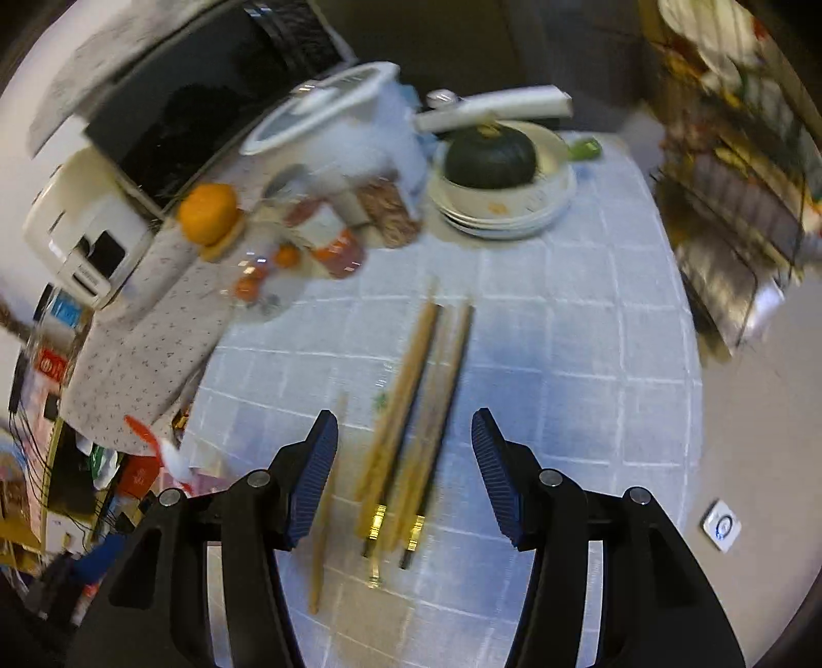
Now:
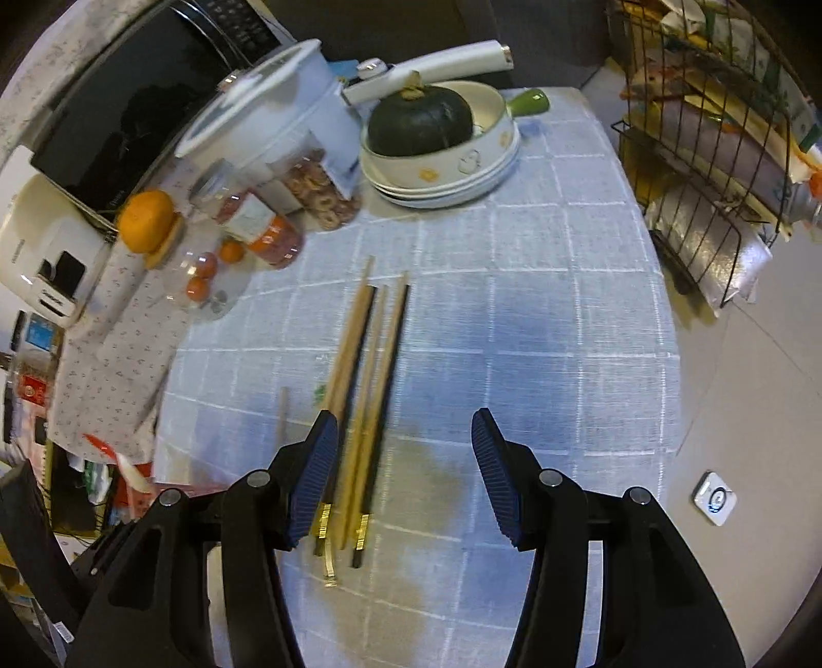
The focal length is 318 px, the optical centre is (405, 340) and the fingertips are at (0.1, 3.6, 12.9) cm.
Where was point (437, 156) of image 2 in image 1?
[509, 192]
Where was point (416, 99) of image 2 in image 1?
[493, 137]
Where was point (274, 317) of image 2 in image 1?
[333, 325]
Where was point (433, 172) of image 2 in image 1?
[503, 206]
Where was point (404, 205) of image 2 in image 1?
[469, 232]
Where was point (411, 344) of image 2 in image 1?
[474, 360]
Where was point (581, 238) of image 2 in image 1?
[625, 277]
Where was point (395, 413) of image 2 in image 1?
[457, 422]
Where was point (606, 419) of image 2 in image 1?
[641, 434]
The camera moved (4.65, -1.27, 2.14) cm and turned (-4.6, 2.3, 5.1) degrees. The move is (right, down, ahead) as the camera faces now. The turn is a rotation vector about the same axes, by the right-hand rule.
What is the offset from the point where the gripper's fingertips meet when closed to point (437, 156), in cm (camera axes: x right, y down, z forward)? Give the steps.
Same point in image 1: (509, 192)
Lens distortion: too large to triangulate
Depth ≈ 23.0 cm
Right of the camera ≈ 2.7 cm
Down from the camera ≈ -15.2 cm
Offset = (right, down, depth) - fingertips = (2.7, -15.2, 23.0) - (0.1, 3.6, 12.9) = (2.6, -18.8, 10.1) cm
Between the fingers? no
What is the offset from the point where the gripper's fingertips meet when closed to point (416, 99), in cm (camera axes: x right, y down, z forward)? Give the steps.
Same point in image 1: (493, 137)
Lens distortion: too large to triangulate
Depth ≈ 21.9 cm
Right of the camera ≈ 1.0 cm
Down from the camera ≈ -21.1 cm
Offset = (right, down, depth) - fingertips = (1.0, -21.1, 21.9) - (0.1, 3.6, 12.9) = (0.9, -24.7, 9.0) cm
Between the fingers? no
